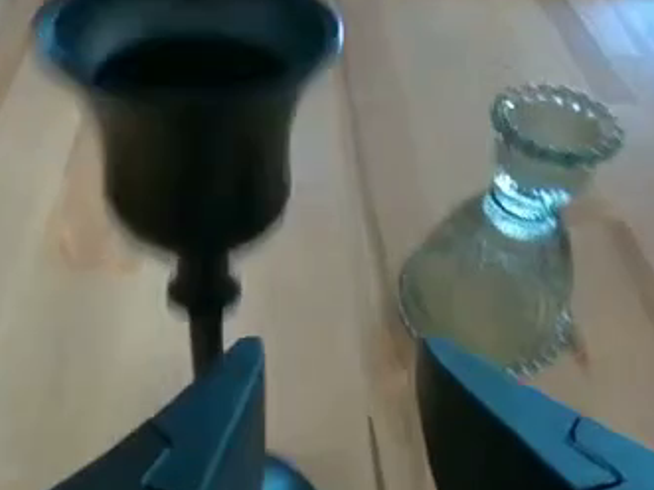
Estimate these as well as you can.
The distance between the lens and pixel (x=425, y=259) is 0.252m.
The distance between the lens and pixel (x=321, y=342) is 0.242m.
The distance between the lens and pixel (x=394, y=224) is 0.291m.
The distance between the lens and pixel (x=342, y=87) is 0.365m.
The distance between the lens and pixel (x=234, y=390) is 0.082m.
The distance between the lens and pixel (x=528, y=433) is 0.072m.
